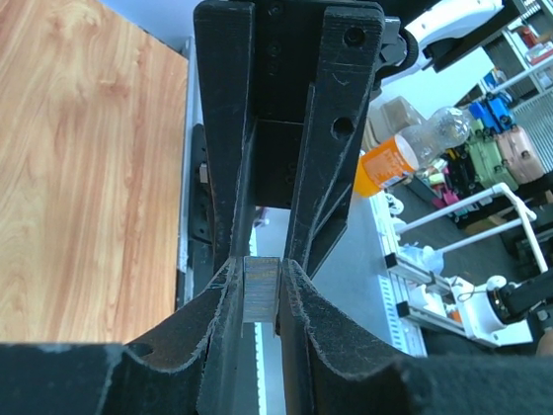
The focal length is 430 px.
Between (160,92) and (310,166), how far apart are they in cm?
53.0

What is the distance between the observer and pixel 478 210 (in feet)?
13.467

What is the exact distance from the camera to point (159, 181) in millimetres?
551

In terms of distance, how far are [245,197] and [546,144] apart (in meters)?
4.957

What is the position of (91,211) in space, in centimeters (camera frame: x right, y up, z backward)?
(-20.2, -0.5, -45.8)

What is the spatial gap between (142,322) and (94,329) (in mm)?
53

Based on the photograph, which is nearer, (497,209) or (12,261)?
(12,261)

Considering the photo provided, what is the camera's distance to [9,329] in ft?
1.145

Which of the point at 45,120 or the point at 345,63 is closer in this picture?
the point at 345,63

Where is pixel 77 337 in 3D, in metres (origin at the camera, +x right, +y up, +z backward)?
(-0.185, -0.120, -0.387)

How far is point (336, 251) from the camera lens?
79.2 centimetres

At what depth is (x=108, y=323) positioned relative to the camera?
1.362 feet

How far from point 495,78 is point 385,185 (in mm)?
4177

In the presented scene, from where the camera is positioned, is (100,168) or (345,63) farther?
(100,168)

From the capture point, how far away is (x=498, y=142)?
159.19 inches

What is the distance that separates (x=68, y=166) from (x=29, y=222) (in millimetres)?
85

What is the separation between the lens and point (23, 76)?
1.546ft

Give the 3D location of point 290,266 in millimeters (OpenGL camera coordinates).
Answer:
(4, -18, -131)

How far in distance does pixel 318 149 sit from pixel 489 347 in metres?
1.091

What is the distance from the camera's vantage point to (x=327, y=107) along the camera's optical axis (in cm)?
16.3

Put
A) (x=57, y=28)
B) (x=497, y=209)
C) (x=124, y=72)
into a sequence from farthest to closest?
(x=497, y=209), (x=124, y=72), (x=57, y=28)

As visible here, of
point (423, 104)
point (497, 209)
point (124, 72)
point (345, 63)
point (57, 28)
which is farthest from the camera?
point (497, 209)

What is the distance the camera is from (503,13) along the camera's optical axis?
43.4 centimetres
